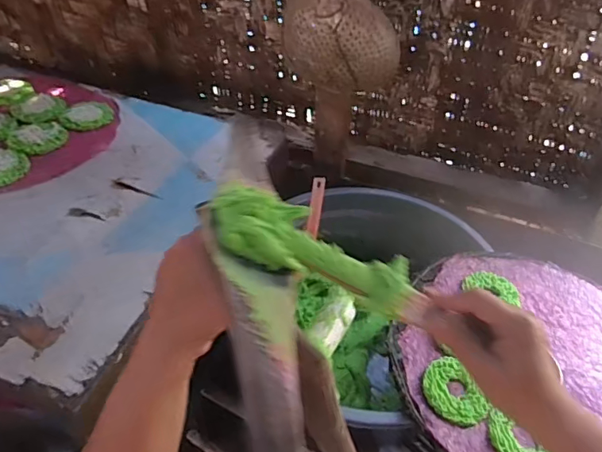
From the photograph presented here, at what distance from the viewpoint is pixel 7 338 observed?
52.6cm

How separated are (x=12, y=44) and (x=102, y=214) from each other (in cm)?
75.7

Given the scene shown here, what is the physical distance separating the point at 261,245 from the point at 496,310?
0.575 feet

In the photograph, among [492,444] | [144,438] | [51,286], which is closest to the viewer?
[144,438]

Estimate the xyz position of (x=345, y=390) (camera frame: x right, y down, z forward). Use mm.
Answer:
(68, 241, 701)

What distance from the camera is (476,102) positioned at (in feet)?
2.884

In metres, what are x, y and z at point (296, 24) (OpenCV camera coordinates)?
(-0.002, -0.294, 0.707)

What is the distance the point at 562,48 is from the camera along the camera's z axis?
0.758 metres

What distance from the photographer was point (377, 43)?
68.2cm

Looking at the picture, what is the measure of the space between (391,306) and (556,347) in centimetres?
38.6

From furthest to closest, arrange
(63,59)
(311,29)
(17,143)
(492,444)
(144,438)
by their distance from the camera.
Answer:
(63,59)
(17,143)
(311,29)
(492,444)
(144,438)

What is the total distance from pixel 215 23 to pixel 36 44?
472 millimetres

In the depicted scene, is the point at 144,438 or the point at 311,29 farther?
the point at 311,29

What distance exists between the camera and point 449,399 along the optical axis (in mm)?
531

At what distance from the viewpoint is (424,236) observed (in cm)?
81.1

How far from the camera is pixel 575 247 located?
816 millimetres

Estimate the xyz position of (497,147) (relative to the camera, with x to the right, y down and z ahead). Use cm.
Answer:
(39.0, -15.4, 90.9)

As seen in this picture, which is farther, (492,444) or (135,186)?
(135,186)

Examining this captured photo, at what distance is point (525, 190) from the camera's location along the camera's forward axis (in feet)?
3.025

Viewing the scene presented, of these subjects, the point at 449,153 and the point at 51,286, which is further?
the point at 449,153

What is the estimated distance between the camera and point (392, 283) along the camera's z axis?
337 mm

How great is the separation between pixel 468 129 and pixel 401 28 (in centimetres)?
23.2

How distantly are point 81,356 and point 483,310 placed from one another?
0.402 metres
